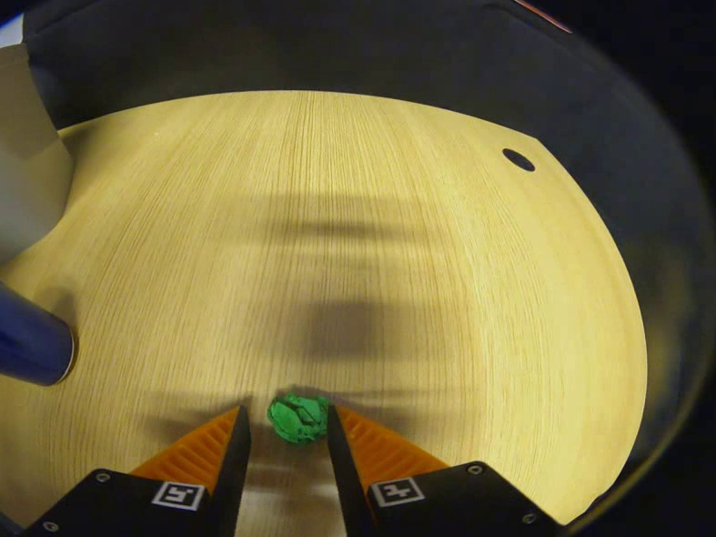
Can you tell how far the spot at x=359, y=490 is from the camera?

7.6cm

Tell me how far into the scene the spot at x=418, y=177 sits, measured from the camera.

28.6cm

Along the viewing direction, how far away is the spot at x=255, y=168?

25.7cm

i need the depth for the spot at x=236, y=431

10.8cm

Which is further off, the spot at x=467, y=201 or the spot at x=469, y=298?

The spot at x=467, y=201

